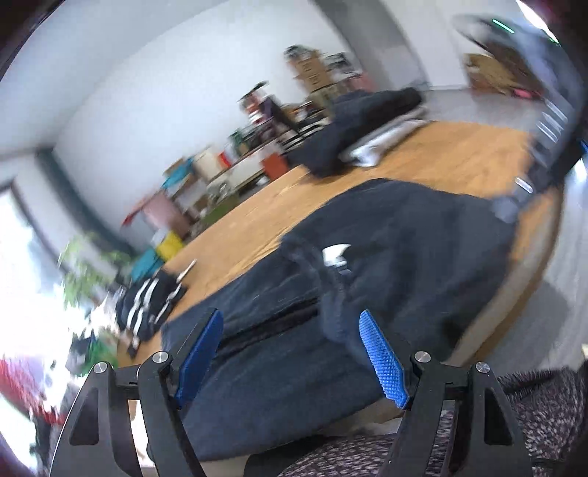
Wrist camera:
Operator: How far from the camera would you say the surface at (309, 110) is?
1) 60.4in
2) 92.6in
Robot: 2)
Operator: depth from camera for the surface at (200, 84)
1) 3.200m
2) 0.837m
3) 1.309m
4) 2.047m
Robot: 4)
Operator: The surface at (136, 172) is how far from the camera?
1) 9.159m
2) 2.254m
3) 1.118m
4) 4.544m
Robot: 2)
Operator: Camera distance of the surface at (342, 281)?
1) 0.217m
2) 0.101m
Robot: 1)
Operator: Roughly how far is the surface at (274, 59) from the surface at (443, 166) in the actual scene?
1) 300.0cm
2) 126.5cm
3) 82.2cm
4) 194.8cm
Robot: 1)
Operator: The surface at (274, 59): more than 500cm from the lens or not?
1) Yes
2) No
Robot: 2)
